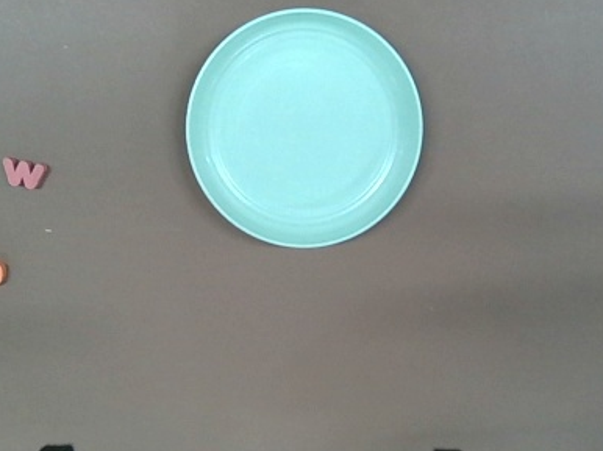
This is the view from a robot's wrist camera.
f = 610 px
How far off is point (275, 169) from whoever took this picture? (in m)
That's 0.535 metres.

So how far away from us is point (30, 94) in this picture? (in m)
Roughly 0.520 metres from the viewpoint.

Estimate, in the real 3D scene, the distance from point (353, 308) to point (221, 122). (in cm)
Looks like 21.2 centimetres.

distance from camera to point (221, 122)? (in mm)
The camera is 521 millimetres from point (221, 122).

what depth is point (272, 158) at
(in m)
Looks like 0.533 metres.

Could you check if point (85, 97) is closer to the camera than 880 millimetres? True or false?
true

